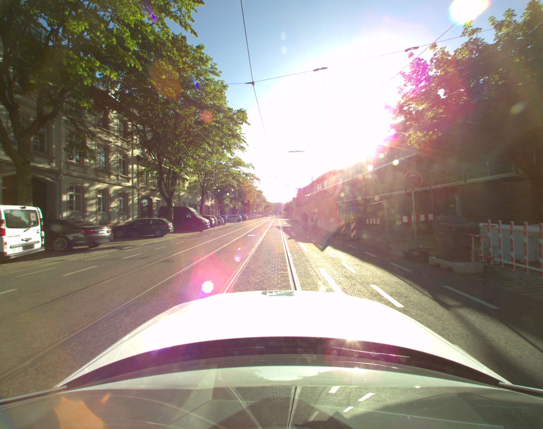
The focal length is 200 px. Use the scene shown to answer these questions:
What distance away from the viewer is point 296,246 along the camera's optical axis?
9.38 metres

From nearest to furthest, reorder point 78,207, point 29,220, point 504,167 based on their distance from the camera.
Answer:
point 29,220
point 504,167
point 78,207

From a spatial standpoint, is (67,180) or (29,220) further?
(67,180)

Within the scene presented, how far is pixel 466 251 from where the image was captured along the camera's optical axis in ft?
17.1

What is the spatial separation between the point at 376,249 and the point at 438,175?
1131cm

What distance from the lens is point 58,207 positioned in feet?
44.6

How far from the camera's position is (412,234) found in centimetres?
1255

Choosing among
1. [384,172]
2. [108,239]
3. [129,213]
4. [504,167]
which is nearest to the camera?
[108,239]

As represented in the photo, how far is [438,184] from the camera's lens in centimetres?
1549

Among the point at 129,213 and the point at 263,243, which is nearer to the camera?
the point at 263,243

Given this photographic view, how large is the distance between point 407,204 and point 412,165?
11.3 ft

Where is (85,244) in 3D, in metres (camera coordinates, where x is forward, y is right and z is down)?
(9.13, -8.54, 1.36)

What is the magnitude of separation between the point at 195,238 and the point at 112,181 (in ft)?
36.0

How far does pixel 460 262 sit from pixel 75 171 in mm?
21938

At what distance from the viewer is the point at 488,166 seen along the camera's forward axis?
12.1 meters

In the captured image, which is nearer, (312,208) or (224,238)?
(224,238)

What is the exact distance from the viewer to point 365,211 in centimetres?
2625

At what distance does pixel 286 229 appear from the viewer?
20.1 m

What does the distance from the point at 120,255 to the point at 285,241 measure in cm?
734

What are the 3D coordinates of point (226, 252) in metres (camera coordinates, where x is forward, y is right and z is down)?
(7.96, -1.91, 1.54)

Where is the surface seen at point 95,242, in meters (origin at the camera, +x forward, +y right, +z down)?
(9.47, -8.39, 1.35)

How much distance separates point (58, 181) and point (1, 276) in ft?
37.2

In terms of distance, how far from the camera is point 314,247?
30.0 ft
